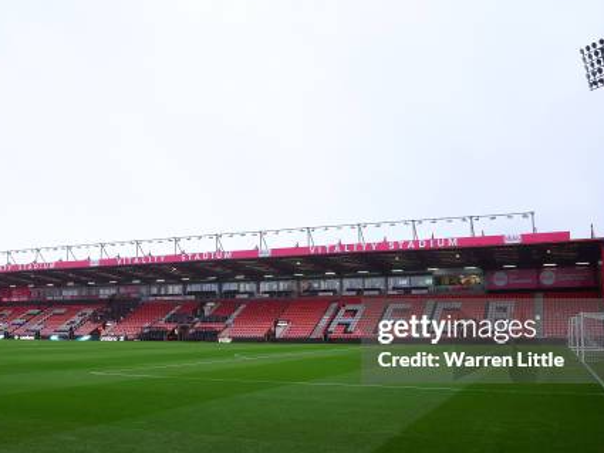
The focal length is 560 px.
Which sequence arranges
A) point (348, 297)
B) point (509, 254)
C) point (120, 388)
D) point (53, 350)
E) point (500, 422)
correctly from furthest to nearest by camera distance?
1. point (348, 297)
2. point (509, 254)
3. point (53, 350)
4. point (120, 388)
5. point (500, 422)

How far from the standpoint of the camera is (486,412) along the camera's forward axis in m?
10.2

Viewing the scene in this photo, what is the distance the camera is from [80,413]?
9641 millimetres

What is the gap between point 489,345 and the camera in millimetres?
32626

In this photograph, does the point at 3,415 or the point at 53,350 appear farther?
the point at 53,350

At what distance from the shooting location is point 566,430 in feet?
27.6

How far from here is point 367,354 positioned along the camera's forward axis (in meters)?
28.1

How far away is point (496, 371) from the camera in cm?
1962

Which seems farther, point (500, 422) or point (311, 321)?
point (311, 321)

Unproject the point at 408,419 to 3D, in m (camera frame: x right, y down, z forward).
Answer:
(1.79, 3.25, 9.33)

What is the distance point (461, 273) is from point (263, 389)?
40.2m

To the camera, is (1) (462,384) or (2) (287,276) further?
(2) (287,276)

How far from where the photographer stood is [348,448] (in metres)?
7.14

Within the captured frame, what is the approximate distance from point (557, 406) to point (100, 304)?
59288 mm

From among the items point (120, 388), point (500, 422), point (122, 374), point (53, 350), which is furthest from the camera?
point (53, 350)

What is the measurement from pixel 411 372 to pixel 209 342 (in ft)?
100

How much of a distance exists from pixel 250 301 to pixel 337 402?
149 feet

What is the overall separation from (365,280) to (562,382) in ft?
123

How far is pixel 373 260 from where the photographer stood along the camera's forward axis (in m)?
47.3

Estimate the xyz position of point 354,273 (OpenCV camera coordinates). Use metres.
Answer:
(4.99, 4.50, 53.15)

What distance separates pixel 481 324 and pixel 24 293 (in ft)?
179

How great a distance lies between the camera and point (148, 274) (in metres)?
57.3

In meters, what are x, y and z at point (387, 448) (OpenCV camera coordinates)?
(1.10, 2.87, 7.16)
